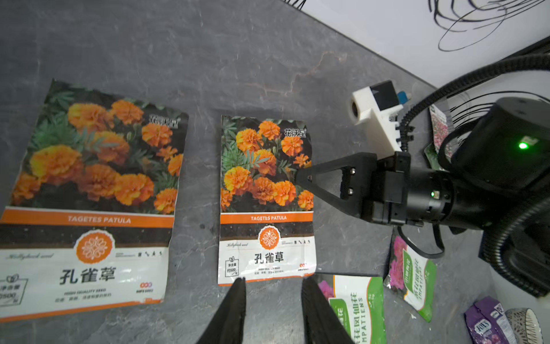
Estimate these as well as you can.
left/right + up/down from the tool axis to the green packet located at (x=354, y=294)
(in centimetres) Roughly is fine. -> 12cm right, 19cm down
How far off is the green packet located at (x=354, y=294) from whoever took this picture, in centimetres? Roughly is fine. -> 28cm
